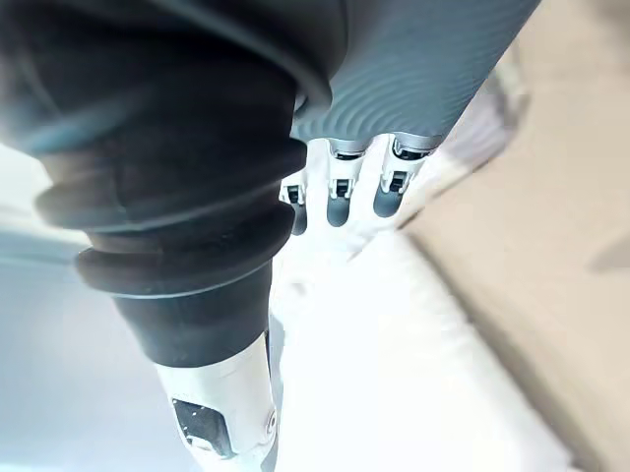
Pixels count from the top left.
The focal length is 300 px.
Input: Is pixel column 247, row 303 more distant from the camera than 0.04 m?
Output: Yes
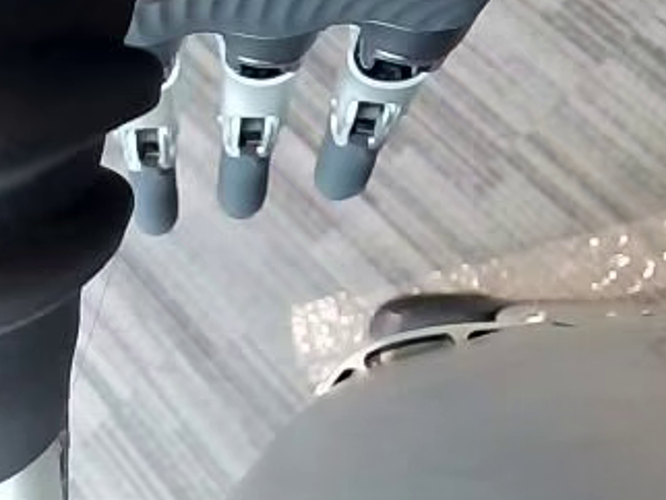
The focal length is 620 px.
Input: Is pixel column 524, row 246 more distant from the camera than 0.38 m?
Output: Yes
